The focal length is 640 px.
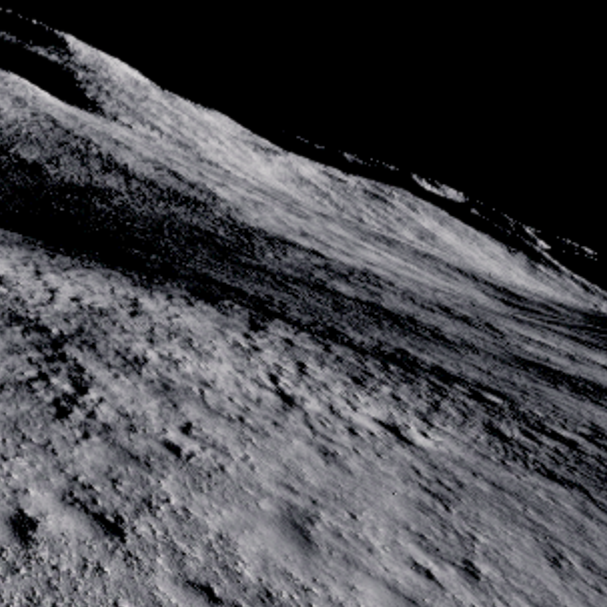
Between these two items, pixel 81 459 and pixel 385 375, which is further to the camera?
pixel 385 375

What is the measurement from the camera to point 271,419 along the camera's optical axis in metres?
14.4

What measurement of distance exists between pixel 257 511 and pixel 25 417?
3690 mm

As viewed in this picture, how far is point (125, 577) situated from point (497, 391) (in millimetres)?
26980

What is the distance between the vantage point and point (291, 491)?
10435mm

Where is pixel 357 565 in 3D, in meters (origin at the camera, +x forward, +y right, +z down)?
(8.76, 0.65, 3.50)

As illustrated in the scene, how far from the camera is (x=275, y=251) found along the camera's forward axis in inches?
2644

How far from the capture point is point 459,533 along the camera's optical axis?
11.8 meters

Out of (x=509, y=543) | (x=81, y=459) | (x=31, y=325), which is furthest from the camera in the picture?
(x=31, y=325)

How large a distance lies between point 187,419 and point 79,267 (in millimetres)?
22554

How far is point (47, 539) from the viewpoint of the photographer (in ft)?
20.1

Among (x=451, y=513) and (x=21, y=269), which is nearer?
(x=451, y=513)

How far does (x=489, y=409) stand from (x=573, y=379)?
63.5 feet

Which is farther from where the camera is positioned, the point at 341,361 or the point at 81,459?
the point at 341,361

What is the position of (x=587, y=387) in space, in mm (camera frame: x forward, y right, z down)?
(41282, 15950, 4991)

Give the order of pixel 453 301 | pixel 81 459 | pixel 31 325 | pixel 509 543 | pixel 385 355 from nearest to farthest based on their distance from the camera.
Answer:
1. pixel 81 459
2. pixel 509 543
3. pixel 31 325
4. pixel 385 355
5. pixel 453 301

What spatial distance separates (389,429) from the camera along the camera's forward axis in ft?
58.7

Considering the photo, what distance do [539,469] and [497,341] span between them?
1317 inches

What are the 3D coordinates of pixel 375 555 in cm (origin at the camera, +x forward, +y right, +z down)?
(935, 94, 358)

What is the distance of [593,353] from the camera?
7034 centimetres

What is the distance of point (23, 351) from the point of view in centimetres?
1227

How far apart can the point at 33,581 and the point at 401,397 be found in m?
18.5

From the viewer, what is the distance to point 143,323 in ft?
67.1
